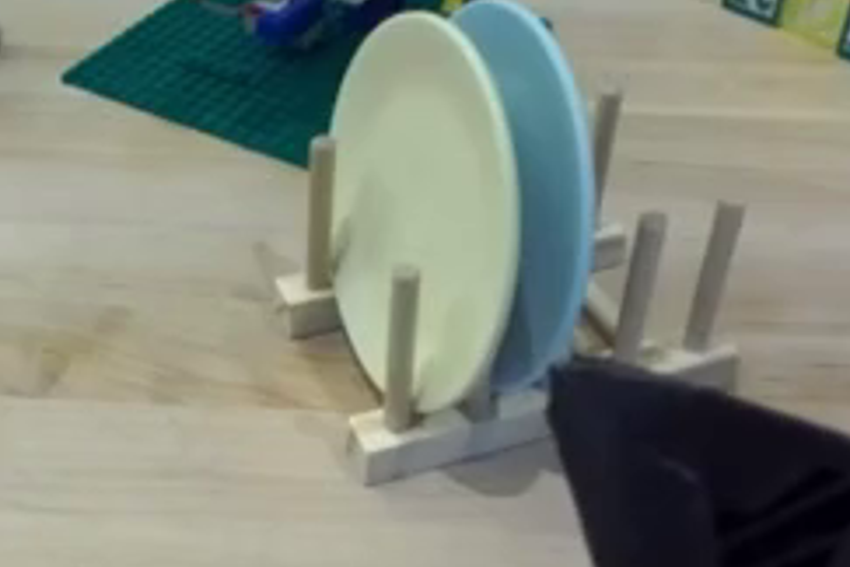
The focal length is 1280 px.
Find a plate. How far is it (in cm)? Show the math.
Location: (428, 169)
Opposite edges: (426, 15), (426, 411)
Size in the image = 411 - 15 = 396 px
Real size ≈ 11.1 cm
Distance = focal length × real size / size in the image = 1280 × 11.1 / 396 = 35.9 cm
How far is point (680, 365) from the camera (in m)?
0.394
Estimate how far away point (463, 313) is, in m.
0.343
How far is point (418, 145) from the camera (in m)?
0.363
